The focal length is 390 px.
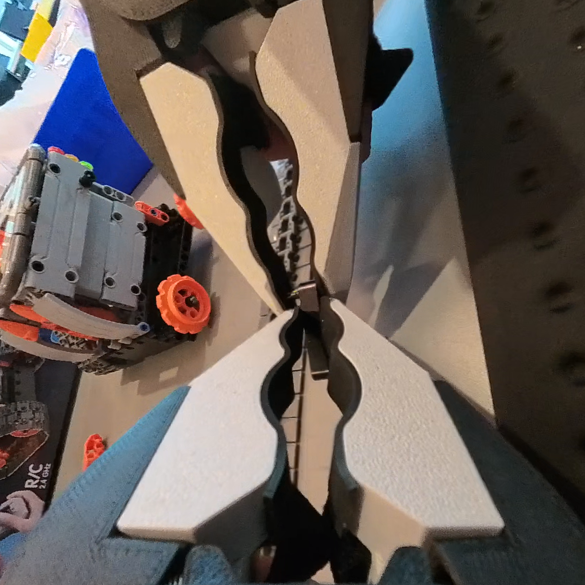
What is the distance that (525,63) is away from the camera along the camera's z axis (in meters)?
0.147

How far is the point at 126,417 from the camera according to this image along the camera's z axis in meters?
0.315

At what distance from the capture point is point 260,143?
0.174m

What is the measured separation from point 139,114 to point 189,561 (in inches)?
5.74

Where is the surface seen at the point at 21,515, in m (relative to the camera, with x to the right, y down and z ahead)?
(-0.252, 0.209, 0.346)

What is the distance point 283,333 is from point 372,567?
3.79 inches

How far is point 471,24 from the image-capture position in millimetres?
175

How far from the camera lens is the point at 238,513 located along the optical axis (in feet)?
0.204

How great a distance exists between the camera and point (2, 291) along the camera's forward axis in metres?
0.209

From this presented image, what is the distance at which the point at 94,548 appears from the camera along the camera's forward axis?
0.057m

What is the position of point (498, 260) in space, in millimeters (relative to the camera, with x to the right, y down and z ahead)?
(69, -10, 128)

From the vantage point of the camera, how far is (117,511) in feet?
0.204

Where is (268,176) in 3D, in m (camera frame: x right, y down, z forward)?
(-0.010, -0.052, 0.192)

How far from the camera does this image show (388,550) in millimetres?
61
